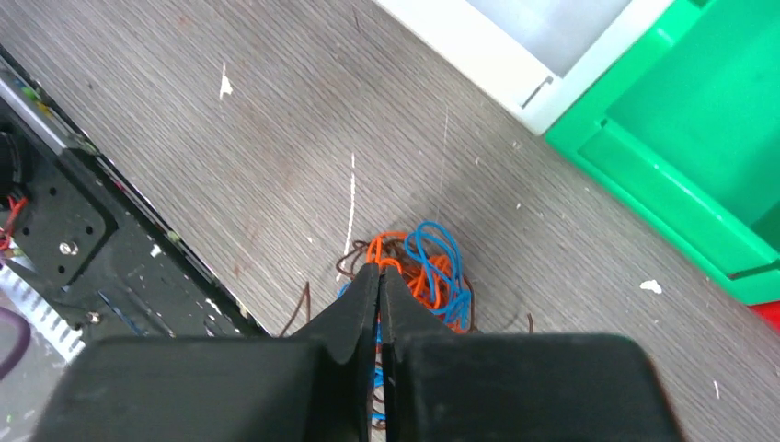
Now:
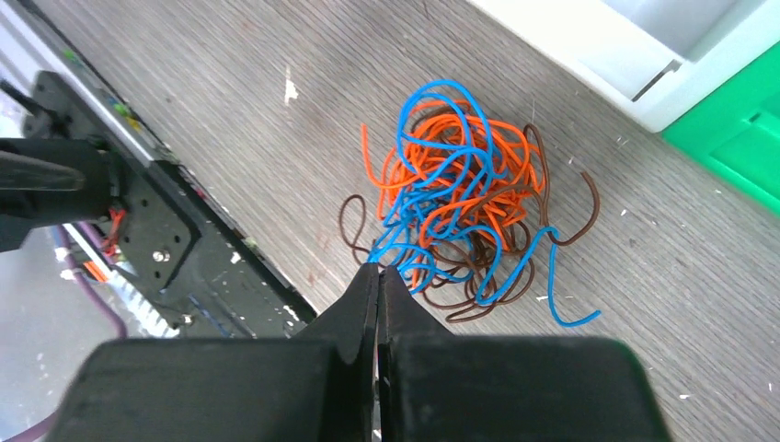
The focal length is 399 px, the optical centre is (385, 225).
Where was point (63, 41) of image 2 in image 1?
out of view
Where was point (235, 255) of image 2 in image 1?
[156, 248]
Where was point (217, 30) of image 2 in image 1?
[152, 22]
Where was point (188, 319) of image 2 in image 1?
[94, 317]
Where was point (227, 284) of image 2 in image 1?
[144, 278]
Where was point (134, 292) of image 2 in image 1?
[29, 291]
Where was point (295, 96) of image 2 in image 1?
[230, 91]
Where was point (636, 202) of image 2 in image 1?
[527, 196]
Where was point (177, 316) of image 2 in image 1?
[81, 315]
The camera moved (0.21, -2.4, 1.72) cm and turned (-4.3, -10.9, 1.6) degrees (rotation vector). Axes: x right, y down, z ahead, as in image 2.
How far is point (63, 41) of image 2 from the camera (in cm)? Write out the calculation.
Same point in image 1: out of view, so can't triangulate
Estimated depth ≈ 32.0 cm
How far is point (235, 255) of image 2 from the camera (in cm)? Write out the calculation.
Same point in image 1: (156, 248)
Lens distortion: small
Without the rotation = (156, 248) rotated by (4.3, 10.9, -1.6) degrees = (249, 222)
Parallax in y = 222 - 255 = -33 px
Pixels from centre = 222 - 225 = -3 px
Depth = (focal length · move down - pixels from centre · move ahead) / parallax = (399 · (-2.4) - (-3) · 1.72) / (-33) = (-957.6 - (-5.16)) / (-33) = -952.44 / (-33) = 28.9 cm
